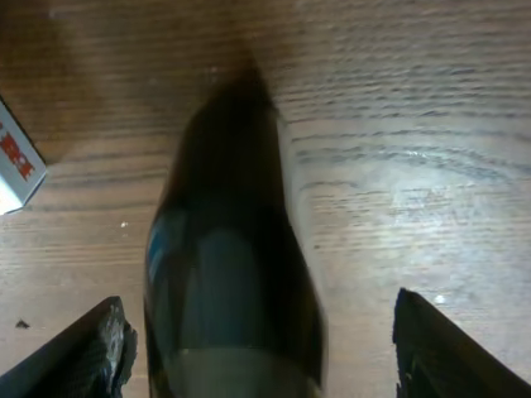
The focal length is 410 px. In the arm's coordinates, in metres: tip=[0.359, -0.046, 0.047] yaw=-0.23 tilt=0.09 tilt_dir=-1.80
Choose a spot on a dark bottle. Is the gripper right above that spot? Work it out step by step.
Dark bottle: at (231, 308)
Going straight down, the gripper lands at: (244, 189)
Gap right in the image: about -0.001 m
Gap up in the image: about 0.022 m, ignoring height (the point only appears below the landing spot because of the viewpoint)
Image right, in the arm's axes = (cos(yaw), sin(yaw)) = (cos(-0.23), sin(-0.23)) = (0.974, -0.228)
Image up, in the arm's axes = (-sin(yaw), cos(yaw)) = (0.228, 0.974)
Move = gap right * image right + gap up * image up = -0.001 * (0.974, -0.228) + 0.022 * (0.228, 0.974) = (0.004, 0.022) m
Target = tip + move = (0.359, -0.046) + (0.004, 0.022) = (0.363, -0.024) m
Length of the move = sqrt(0.004^2 + 0.022^2) = 0.022 m
Lined up (within 0.02 m)? 0.022 >= 0.02, so no
